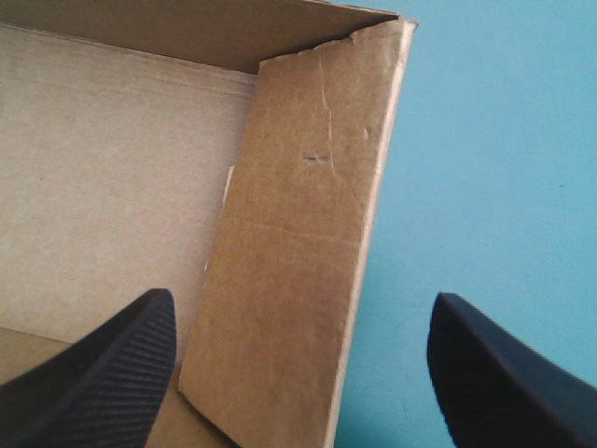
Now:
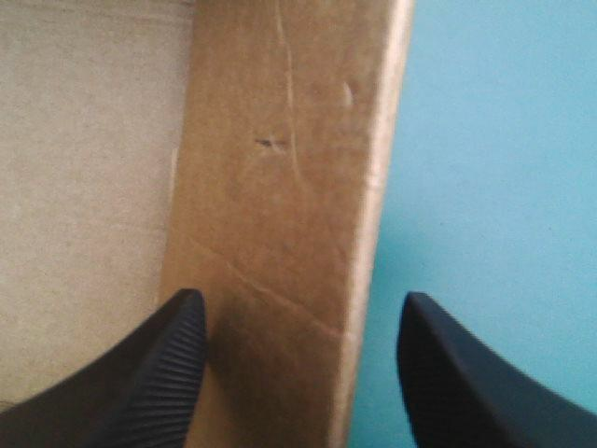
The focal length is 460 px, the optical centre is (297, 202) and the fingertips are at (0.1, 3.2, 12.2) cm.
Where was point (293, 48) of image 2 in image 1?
[333, 111]
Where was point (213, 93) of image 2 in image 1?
[269, 133]
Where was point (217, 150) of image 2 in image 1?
[272, 165]
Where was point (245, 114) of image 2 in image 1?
[297, 144]
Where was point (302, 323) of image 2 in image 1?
[336, 244]
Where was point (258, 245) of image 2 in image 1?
[305, 213]
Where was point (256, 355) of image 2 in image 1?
[303, 270]
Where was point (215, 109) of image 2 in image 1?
[272, 142]
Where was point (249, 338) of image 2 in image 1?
[297, 264]
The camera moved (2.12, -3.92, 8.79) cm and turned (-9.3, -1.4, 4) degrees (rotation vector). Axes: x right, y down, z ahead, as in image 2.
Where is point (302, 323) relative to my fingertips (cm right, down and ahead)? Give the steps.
Same point in image 1: (336, 244)
Lens distortion: small
Without the rotation = (336, 244) rotated by (9.3, 1.4, -4) degrees = (348, 166)
Shift in y = 166 - 323 = -157 px
Pixels from centre = 166 - 202 = -36 px
Depth = (focal length * move down - pixels from centre * move ahead) / shift = (460 * (-3.92) - (-36) * 8.79) / (-157) = (-1803.2 - (-316.44)) / (-157) = -1486.76 / (-157) = 9.5 cm
Right of the camera = (x - centre x) * depth / focal length = (302 - 297) * 9.5 / 460 = 0.1 cm
Down from the camera = (y - centre y) * depth / focal length = (323 - 202) * 9.5 / 460 = 2.5 cm
Offset = (right, down, depth) - fingertips = (0.1, 2.5, 9.5) - (0.1, 3.2, 12.2) = (0.0, -0.7, -2.7) cm
Between the fingers? maybe
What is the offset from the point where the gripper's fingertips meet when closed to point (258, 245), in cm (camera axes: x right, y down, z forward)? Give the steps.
Same point in image 1: (305, 213)
Lens distortion: small
Without the rotation = (305, 213) rotated by (9.3, 1.4, -4) degrees = (315, 137)
Shift in y = 137 - 245 = -108 px
Pixels from centre = 137 - 202 = -65 px
Depth = (focal length * move down - pixels from centre * move ahead) / shift = (460 * (-3.92) - (-65) * 8.79) / (-108) = (-1803.2 - (-571.35)) / (-108) = -1231.85 / (-108) = 11.4 cm
Right of the camera = (x - centre x) * depth / focal length = (258 - 297) * 11.4 / 460 = -1.0 cm
Down from the camera = (y - centre y) * depth / focal length = (245 - 202) * 11.4 / 460 = 1.1 cm
Offset = (right, down, depth) - fingertips = (-1.0, 1.1, 11.4) - (0.1, 3.2, 12.2) = (-1.1, -2.1, -0.8) cm
Between the fingers? no
